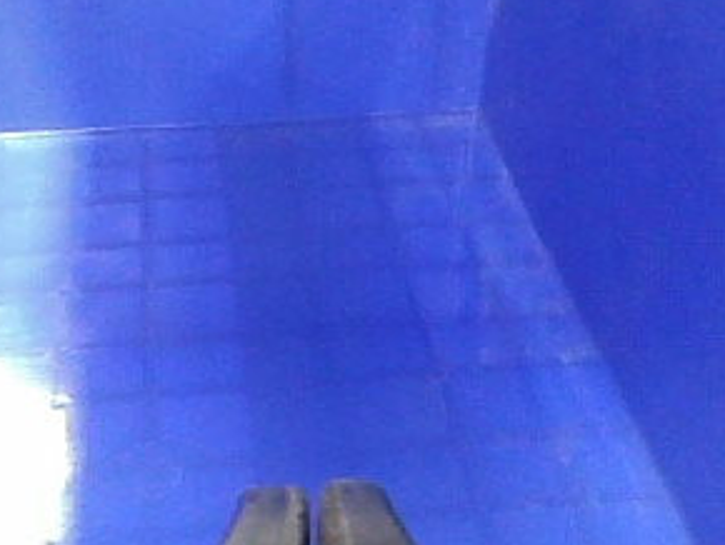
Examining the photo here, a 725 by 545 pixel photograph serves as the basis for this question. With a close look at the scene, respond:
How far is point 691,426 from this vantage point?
35.7 centimetres

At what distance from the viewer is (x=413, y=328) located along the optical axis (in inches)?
17.22

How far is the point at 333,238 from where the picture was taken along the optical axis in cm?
48.3

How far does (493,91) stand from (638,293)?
175mm

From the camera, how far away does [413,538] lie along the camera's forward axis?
356mm

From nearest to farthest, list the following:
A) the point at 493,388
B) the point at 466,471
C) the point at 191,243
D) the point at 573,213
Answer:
1. the point at 466,471
2. the point at 493,388
3. the point at 573,213
4. the point at 191,243

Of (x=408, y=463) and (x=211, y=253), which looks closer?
(x=408, y=463)

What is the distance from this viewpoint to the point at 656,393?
380 millimetres

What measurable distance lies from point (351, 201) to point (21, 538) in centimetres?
20.7

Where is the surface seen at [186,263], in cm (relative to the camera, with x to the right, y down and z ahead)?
(-6.7, -0.3, 46.8)

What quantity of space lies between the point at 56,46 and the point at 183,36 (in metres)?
0.05

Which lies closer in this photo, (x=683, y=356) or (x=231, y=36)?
(x=683, y=356)

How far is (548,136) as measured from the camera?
1.544ft

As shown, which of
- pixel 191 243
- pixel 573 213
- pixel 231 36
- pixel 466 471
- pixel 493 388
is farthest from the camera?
pixel 231 36

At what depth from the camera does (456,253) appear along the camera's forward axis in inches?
18.76

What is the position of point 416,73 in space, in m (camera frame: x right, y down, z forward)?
(0.024, -0.088, 0.553)

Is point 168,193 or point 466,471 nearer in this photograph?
point 466,471

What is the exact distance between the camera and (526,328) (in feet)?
1.44

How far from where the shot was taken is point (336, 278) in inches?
18.19

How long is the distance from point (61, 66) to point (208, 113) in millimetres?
67

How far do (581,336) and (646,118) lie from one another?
0.298 ft

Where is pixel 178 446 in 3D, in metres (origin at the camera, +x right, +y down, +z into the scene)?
(-0.057, 0.055, 0.386)

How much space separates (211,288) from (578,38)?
15.8 cm
